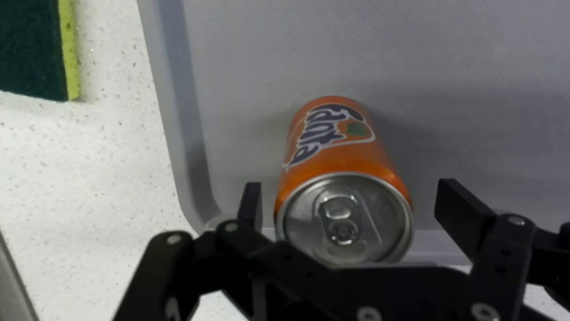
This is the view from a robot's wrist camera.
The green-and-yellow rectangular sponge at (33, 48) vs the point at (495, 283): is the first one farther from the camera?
yes

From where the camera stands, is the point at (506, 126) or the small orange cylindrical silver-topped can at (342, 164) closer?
Weighing the point at (506, 126) against the small orange cylindrical silver-topped can at (342, 164) for camera distance, the nearer is the small orange cylindrical silver-topped can at (342, 164).

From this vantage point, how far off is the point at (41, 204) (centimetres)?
Seen from the camera, the point at (41, 204) lies at a depth of 27 cm.

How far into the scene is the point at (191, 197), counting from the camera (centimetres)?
The point at (191, 197) has a depth from the camera of 23 cm.

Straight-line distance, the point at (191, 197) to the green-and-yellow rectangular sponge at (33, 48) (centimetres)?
The straight-line distance between the point at (191, 197) and the green-and-yellow rectangular sponge at (33, 48) is 13 cm.

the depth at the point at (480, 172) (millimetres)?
From the viewpoint of this photo, the point at (480, 172) is 226 mm away.

